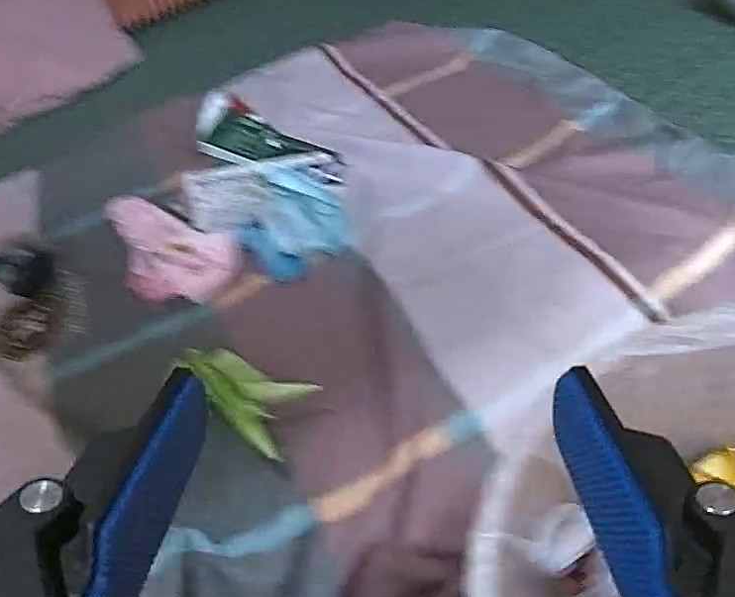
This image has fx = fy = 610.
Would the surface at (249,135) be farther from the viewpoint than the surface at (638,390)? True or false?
true
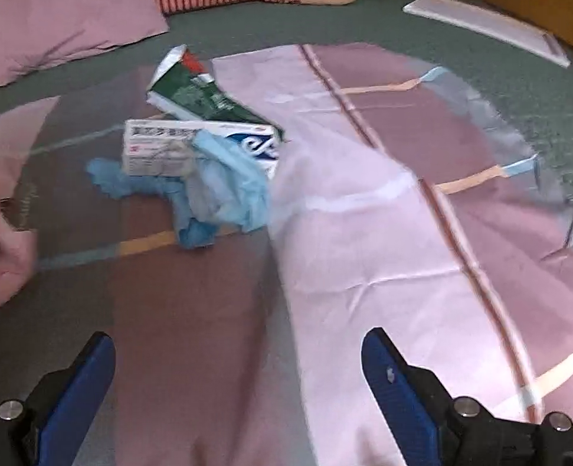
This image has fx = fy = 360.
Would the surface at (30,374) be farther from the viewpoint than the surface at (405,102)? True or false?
false
